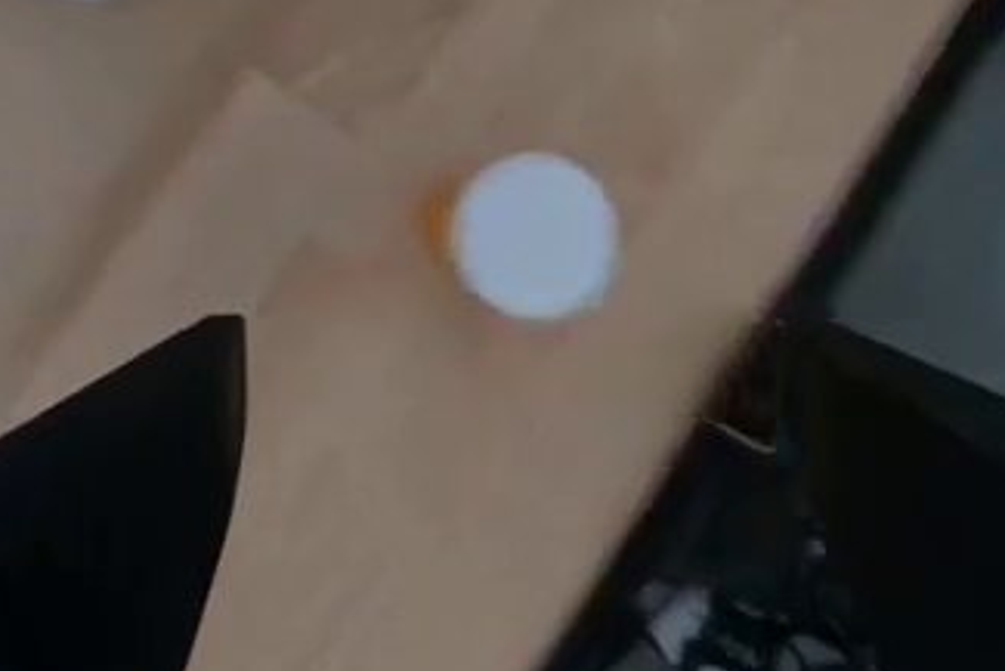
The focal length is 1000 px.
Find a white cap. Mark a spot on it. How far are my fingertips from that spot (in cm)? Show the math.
Where the fingertips would meet: pixel (529, 366), depth ≈ 11.0 cm
White cap: pixel (536, 233), depth ≈ 27.6 cm
Forward = object depth − fingertip depth = 27.6 − 11.0 = 16.6 cm
Right of the fingertips ≈ 1.7 cm
Down from the fingertips ≈ -0.8 cm
Straight-line distance = √(forward² + right² + down²) = √(16.6² + 1.7² + (-0.8)²) = 16.7 cm
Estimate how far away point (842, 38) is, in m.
0.367
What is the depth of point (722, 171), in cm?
35.8
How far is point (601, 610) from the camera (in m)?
0.352
